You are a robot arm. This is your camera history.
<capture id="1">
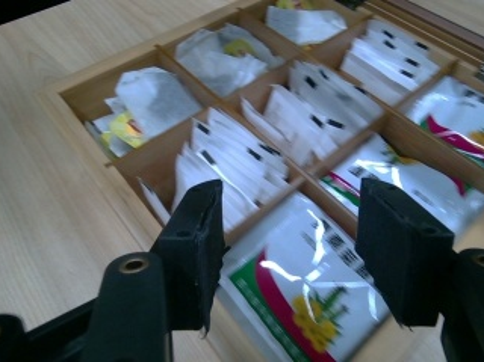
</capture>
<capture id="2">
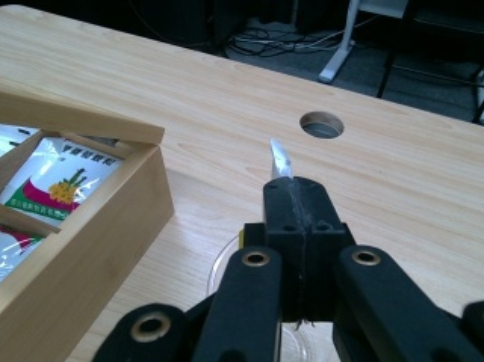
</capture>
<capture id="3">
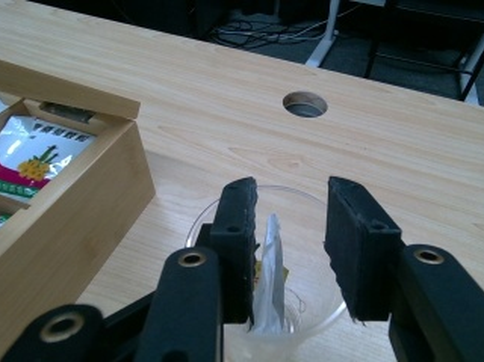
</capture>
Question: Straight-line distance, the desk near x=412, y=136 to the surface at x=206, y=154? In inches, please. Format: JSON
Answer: {"answer_in": 8.3}

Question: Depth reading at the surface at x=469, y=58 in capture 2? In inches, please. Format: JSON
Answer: {"answer_in": 73.2}

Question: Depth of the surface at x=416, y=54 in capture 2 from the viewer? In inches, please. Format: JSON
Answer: {"answer_in": 75.3}

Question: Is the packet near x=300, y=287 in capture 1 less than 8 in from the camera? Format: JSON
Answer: {"answer": true}

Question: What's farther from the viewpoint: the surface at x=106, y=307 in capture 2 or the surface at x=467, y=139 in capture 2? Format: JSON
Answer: {"answer": "surface at x=467, y=139 in capture 2"}

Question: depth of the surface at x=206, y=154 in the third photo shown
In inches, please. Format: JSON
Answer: {"answer_in": 11.9}

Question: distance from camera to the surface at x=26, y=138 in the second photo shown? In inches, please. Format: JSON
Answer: {"answer_in": 9.6}

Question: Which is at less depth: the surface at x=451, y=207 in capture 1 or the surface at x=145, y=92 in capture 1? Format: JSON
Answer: {"answer": "surface at x=451, y=207 in capture 1"}

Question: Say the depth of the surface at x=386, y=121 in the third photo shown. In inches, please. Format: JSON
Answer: {"answer_in": 13.5}

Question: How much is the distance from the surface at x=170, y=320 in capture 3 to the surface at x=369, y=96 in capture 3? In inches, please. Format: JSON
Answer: {"answer_in": 15.0}

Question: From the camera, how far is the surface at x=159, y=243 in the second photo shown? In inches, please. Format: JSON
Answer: {"answer_in": 10.2}

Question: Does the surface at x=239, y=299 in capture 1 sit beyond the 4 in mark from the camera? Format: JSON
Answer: {"answer": true}

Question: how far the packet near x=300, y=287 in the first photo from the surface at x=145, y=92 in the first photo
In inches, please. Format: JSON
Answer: {"answer_in": 5.7}

